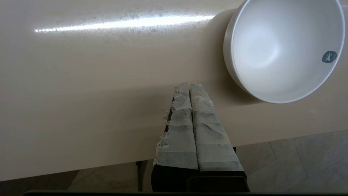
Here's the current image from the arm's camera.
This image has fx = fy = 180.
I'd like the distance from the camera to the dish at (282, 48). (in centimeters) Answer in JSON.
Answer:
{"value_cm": 20.8}
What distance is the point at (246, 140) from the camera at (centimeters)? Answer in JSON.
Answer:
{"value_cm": 25.6}
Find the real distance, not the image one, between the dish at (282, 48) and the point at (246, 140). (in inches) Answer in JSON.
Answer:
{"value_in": 5.1}
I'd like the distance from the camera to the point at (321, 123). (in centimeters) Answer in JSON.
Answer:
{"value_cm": 26.9}
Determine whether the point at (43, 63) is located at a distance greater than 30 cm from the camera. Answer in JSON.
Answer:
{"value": false}
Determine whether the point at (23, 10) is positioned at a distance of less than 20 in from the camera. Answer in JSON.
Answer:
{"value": true}
